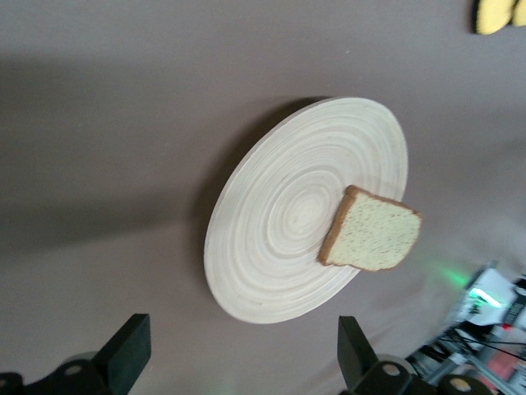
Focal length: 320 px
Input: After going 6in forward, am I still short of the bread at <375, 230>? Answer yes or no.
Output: Yes.
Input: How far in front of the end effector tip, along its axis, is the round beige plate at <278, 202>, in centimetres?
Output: ~20.2cm.
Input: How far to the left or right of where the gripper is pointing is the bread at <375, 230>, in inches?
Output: 6.3in to the right.
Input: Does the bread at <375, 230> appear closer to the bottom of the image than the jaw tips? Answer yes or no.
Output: No.
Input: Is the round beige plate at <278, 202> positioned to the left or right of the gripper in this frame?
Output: Right.
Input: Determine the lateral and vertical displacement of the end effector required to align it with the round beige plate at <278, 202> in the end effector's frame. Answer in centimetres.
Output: 2.4cm to the right; 4.4cm up.
